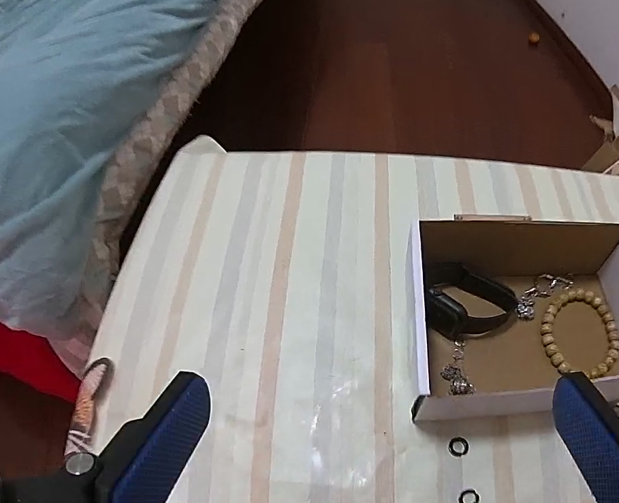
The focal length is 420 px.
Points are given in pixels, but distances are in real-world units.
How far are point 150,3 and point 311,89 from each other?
82.4 cm

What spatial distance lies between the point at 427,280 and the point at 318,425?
0.134 m

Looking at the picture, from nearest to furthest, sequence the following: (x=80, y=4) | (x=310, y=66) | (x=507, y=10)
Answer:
(x=80, y=4) < (x=310, y=66) < (x=507, y=10)

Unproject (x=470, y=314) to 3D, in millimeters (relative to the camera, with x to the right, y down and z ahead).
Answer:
(120, 48, 296)

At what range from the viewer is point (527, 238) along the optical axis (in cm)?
27.1

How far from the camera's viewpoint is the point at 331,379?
287 mm

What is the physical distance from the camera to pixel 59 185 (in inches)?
13.31

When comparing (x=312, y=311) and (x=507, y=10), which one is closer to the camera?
(x=312, y=311)

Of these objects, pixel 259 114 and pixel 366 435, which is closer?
pixel 366 435

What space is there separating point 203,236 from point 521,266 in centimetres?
27.6

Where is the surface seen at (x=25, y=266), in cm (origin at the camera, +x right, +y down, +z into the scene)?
(-25.9, 1.3, 31.4)

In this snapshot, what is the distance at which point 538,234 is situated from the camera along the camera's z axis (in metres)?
0.266

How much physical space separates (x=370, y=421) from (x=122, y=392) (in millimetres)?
195

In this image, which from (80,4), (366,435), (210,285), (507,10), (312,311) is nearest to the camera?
(366,435)

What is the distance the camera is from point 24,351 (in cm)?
44.3

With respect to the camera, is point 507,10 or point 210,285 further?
point 507,10

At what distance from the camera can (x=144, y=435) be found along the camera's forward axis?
0.270ft

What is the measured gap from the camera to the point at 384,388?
0.277 metres

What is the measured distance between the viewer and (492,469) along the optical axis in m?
0.231

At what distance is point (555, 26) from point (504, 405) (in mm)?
1785

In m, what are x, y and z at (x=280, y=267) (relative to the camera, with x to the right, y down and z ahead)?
(-0.024, 0.013, 0.347)

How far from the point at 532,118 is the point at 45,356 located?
4.347 ft

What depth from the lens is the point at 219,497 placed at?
0.246 m
